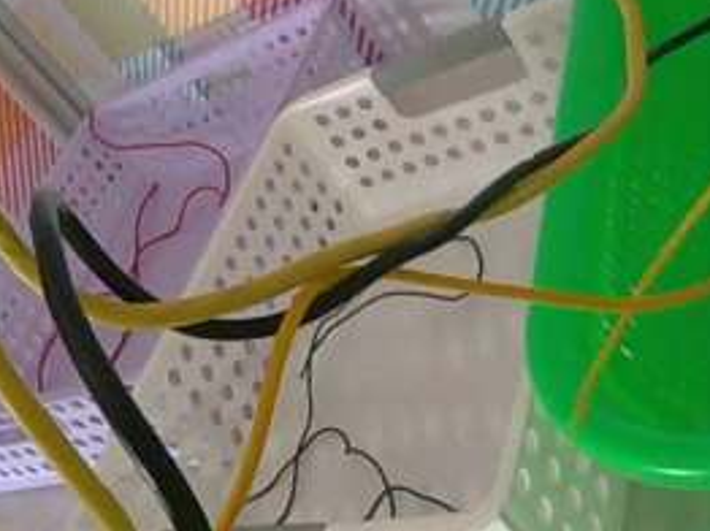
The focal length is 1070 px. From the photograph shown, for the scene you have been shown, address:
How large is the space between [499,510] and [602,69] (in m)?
0.190

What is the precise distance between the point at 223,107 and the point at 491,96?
293 millimetres

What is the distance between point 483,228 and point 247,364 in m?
0.139

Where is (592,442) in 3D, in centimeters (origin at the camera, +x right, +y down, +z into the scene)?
(6.2, 4.7, 29.6)

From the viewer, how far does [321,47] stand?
0.678m

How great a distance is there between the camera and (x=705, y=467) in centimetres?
27.2

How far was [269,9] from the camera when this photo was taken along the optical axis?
2.637 ft

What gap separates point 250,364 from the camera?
541 mm

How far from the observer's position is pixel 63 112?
0.972 m

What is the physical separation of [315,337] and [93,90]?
498mm

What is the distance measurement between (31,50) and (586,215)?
704 millimetres

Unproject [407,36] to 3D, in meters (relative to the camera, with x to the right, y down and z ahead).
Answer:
(0.036, -0.164, 0.771)

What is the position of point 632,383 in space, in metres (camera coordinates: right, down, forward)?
(0.082, 0.035, 0.338)

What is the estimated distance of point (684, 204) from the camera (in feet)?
1.403

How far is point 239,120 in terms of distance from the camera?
0.802m

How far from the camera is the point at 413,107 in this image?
0.578 m

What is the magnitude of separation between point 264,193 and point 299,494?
16.8cm

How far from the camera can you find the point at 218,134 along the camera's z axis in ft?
2.675
